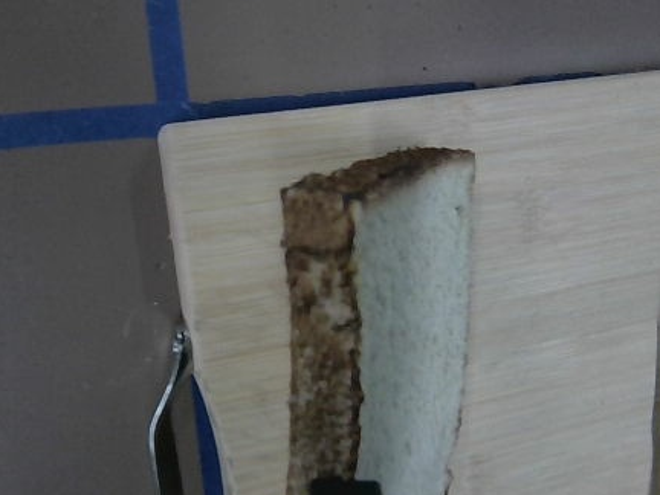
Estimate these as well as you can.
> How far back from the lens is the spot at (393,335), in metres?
roughly 0.173 m
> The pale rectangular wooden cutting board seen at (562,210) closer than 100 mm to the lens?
nope
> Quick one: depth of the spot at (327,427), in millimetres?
roughly 161 mm
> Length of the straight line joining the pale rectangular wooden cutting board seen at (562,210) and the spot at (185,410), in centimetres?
roughly 14.9 cm
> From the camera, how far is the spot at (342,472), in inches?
roughly 6.4 in
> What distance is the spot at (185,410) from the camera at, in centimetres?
roughly 23.5 cm
